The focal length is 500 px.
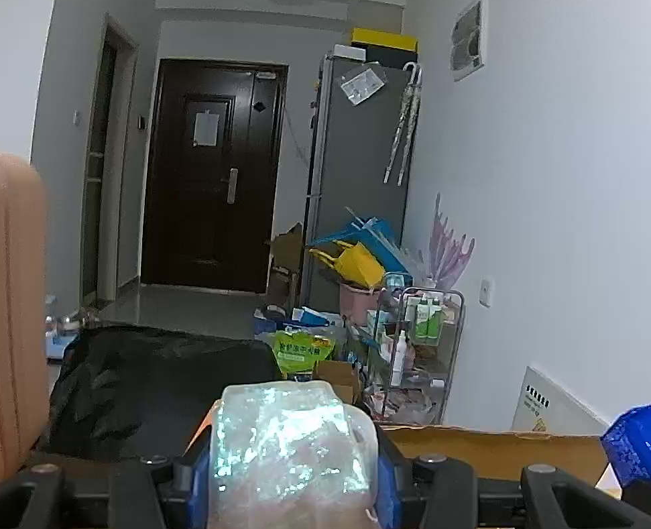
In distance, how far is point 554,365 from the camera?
1.186m

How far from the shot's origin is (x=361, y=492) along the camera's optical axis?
11.1cm

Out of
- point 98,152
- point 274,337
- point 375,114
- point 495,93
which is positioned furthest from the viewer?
point 98,152

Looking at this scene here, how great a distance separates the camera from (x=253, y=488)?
10.8cm

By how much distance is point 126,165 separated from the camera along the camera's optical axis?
3.755 m

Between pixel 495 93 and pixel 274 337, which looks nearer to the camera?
pixel 495 93

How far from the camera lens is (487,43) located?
70.21 inches

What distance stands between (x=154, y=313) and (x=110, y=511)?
3.739 m

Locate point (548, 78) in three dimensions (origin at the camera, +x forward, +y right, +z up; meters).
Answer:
(1.325, 0.665, 0.565)

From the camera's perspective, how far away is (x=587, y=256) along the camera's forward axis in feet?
3.612

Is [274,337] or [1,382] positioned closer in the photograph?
[1,382]

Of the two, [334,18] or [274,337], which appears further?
[334,18]

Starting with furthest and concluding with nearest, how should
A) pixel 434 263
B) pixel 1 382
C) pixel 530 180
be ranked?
pixel 434 263 > pixel 530 180 > pixel 1 382

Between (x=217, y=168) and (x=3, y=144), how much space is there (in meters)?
2.428

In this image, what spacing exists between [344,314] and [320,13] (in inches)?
113.77

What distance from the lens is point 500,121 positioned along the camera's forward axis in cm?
165.4

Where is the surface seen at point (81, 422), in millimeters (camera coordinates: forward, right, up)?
(919, -508, -321)

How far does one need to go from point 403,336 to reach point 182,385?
1.052 m

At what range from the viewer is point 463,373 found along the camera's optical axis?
5.802 ft

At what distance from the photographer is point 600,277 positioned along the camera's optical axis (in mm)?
1042

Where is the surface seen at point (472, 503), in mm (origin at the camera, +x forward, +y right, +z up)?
(82, 28, -43)

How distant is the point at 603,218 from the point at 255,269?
3.807m
